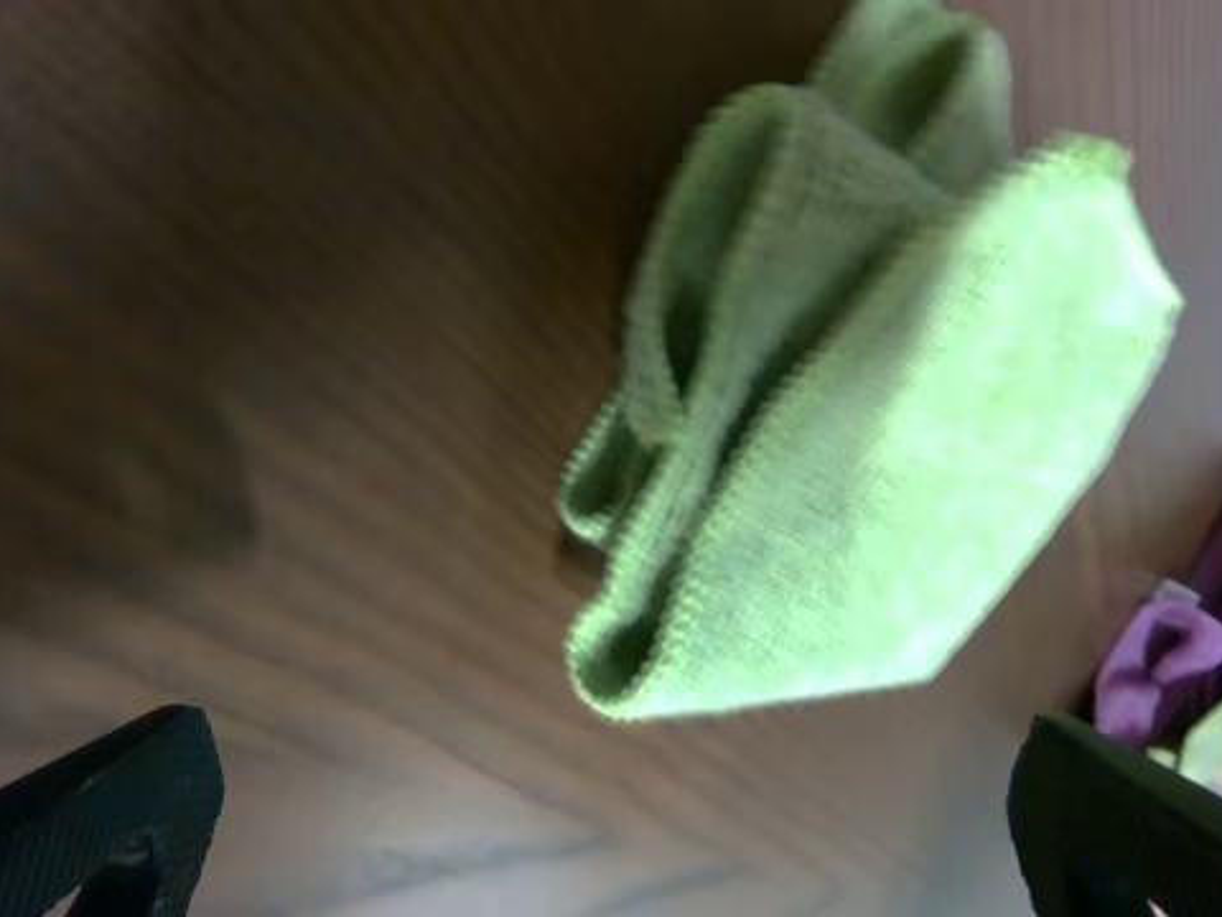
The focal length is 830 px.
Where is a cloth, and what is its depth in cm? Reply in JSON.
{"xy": [902, 304], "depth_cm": 13.0}
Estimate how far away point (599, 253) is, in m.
0.141
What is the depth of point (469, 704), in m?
0.165
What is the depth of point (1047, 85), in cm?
20.8
